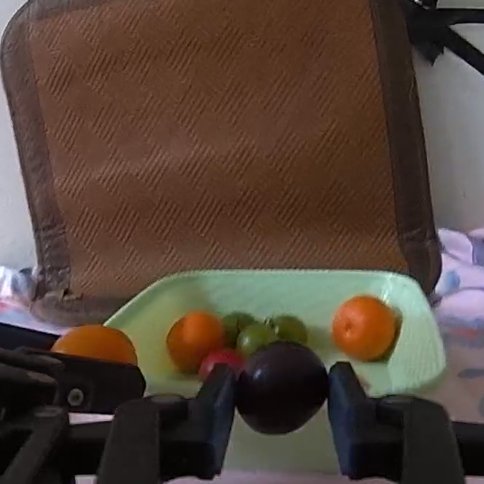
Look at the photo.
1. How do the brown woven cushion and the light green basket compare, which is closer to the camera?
light green basket
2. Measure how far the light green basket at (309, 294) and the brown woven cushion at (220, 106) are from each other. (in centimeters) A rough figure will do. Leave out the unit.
20
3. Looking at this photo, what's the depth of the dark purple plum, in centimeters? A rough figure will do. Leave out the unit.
13
